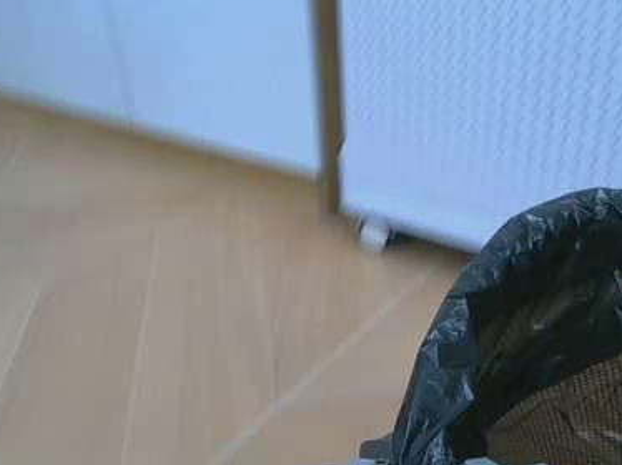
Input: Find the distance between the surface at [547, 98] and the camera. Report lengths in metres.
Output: 0.659 m
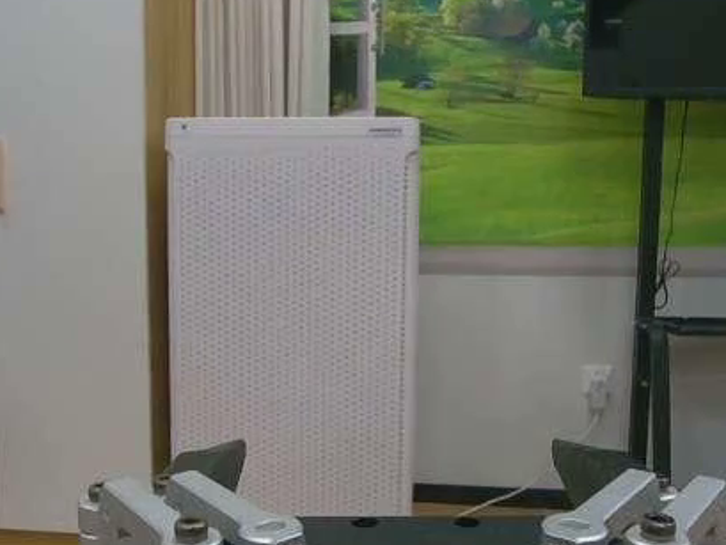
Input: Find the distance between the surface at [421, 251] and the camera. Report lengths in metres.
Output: 2.032 m
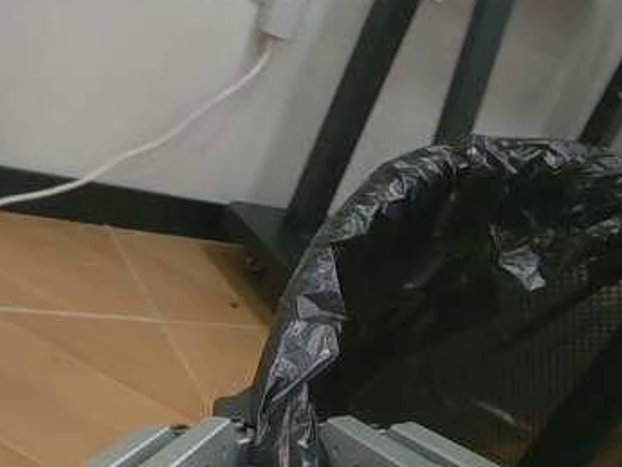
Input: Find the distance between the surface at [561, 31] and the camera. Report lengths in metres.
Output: 1.228 m
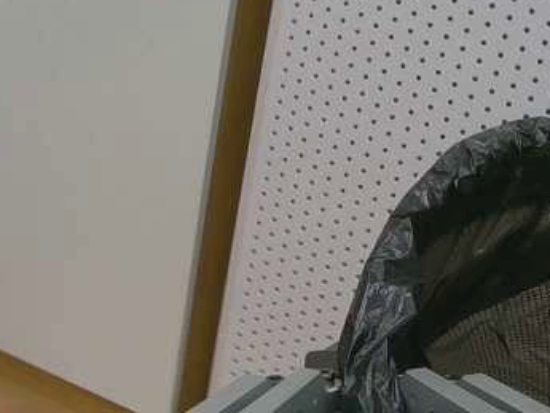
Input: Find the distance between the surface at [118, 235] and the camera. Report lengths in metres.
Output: 0.808 m
